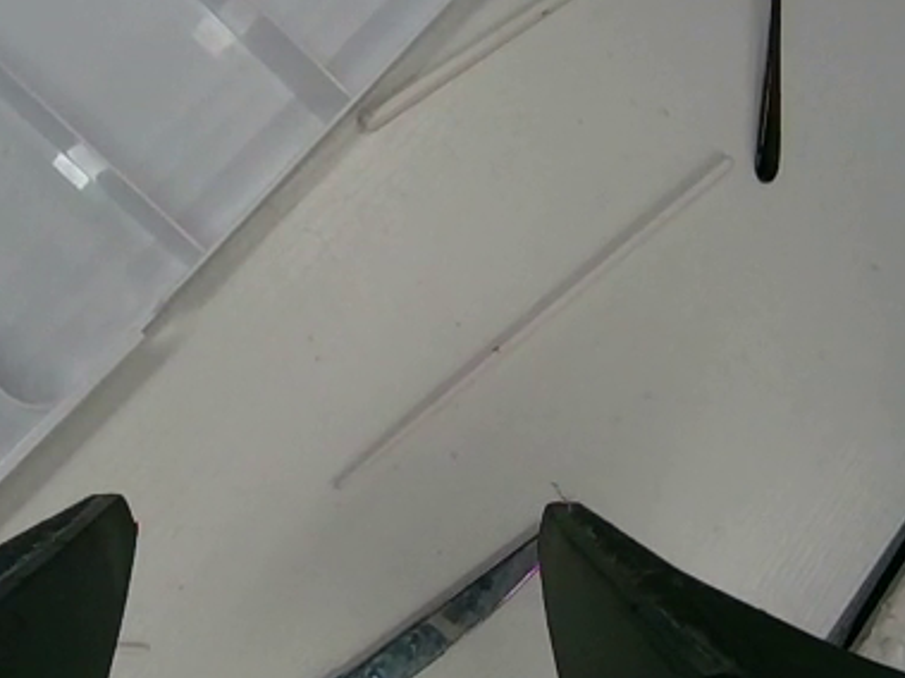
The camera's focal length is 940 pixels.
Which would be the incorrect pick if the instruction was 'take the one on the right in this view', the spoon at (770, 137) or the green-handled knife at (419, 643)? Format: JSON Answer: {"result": "the green-handled knife"}
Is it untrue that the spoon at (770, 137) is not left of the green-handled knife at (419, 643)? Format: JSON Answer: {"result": "no"}
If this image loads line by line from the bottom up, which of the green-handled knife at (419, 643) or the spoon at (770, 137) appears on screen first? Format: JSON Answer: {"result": "the green-handled knife"}
